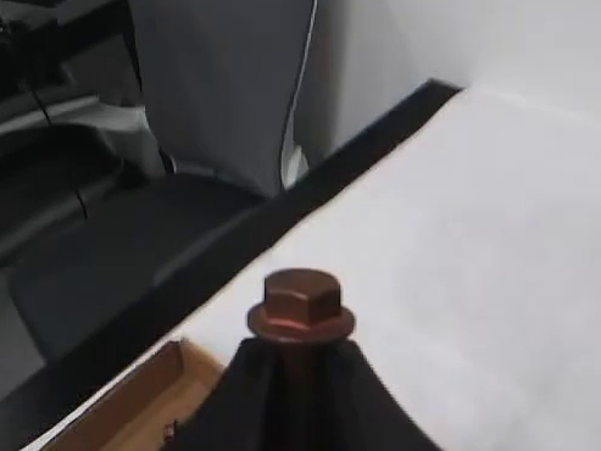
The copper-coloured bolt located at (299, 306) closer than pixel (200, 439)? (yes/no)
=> no
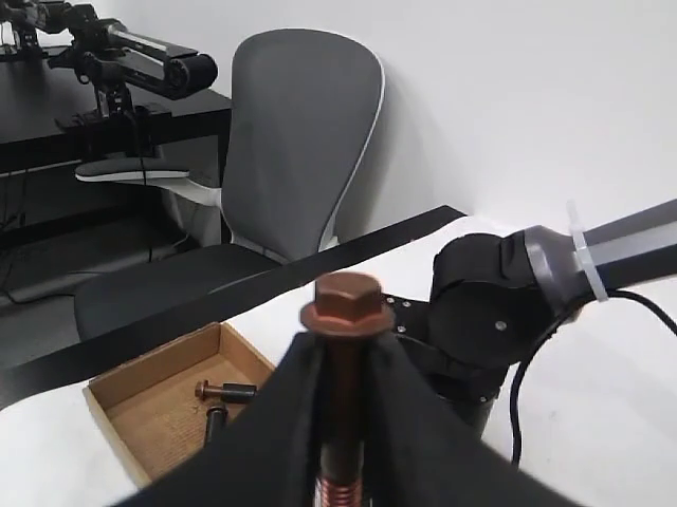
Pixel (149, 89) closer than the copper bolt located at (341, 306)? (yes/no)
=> no
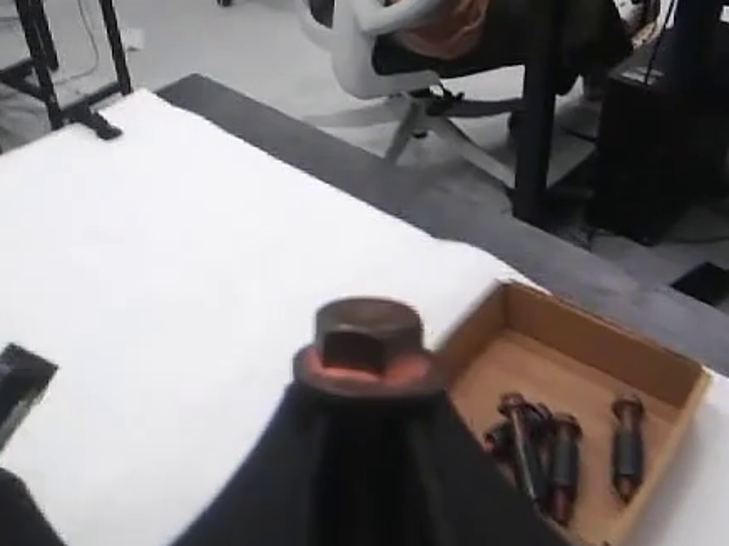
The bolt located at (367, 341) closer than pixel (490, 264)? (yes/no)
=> yes
